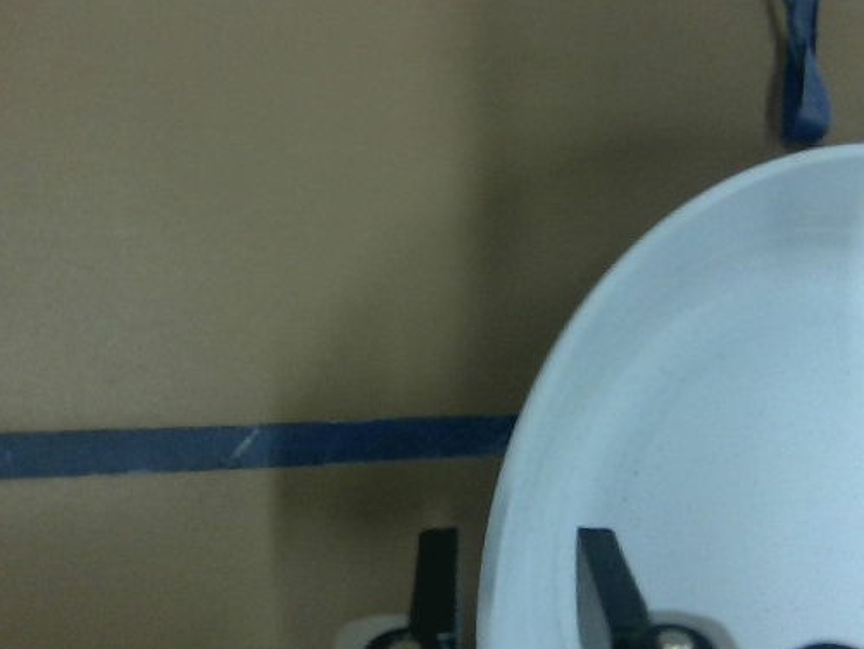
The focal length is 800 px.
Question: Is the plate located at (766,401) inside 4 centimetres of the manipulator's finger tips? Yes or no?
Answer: No.

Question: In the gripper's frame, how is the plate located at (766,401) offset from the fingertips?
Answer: Right 6.9 centimetres, up 2.4 centimetres, forward 4.9 centimetres.

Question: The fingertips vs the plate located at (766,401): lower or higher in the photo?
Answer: Lower.

